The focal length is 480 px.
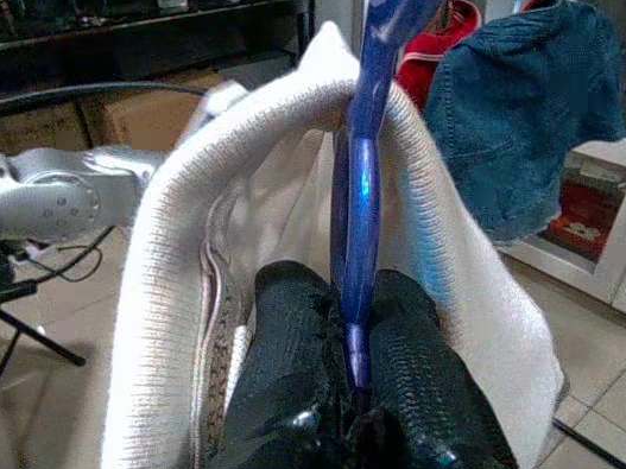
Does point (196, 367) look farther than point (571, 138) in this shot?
No

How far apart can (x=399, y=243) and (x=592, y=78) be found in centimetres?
80.4

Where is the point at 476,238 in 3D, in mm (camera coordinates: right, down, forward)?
(36, 1, 106)

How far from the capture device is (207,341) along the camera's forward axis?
8.4 centimetres

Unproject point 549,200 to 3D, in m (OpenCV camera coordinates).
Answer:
(0.385, -0.056, 0.790)

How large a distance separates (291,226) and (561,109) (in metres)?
0.770

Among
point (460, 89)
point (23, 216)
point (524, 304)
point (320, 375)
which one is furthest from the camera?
point (460, 89)

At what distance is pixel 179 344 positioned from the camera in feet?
0.259

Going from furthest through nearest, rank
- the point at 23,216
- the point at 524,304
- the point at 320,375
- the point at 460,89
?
1. the point at 460,89
2. the point at 23,216
3. the point at 524,304
4. the point at 320,375

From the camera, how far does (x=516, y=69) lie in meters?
0.690

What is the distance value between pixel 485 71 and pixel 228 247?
27.14 inches

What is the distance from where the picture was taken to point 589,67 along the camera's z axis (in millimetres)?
730

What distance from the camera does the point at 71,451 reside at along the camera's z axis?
105.8 cm

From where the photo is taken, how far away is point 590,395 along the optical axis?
106.4cm

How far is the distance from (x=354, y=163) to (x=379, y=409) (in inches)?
1.51

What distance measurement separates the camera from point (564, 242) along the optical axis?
1.303m

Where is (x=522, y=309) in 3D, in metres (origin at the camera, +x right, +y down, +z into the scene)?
(0.054, 0.019, 0.124)

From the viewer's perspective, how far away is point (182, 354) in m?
0.079

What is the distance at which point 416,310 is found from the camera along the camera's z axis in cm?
7.8

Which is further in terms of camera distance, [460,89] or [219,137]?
[460,89]

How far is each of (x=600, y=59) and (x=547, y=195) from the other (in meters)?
0.215
